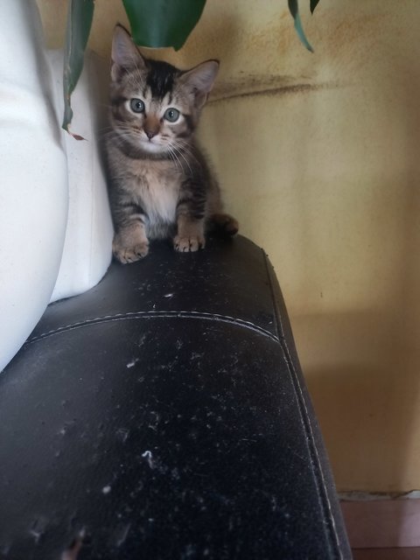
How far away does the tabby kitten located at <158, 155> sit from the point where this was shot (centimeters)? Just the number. 69.9
